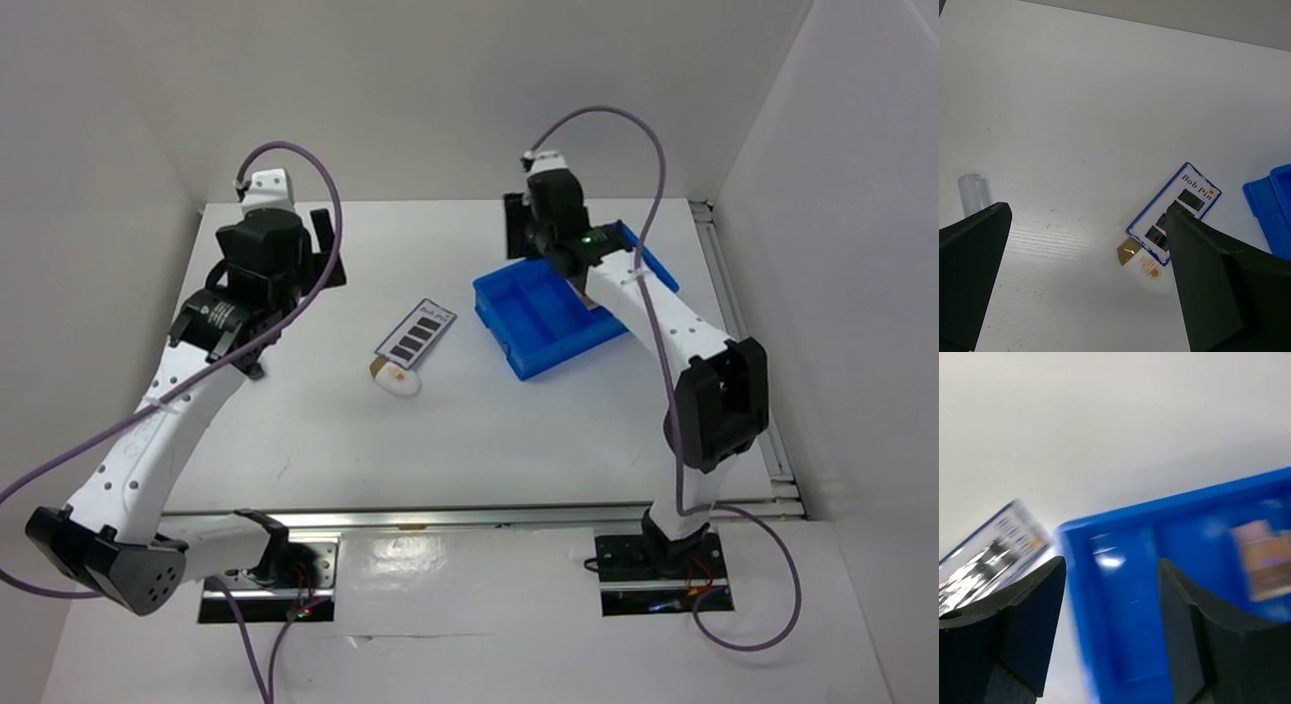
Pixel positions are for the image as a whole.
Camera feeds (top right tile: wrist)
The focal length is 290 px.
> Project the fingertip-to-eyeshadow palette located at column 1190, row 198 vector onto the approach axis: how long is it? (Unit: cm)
19.1
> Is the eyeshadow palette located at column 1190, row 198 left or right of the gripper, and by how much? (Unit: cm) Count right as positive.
+15.7
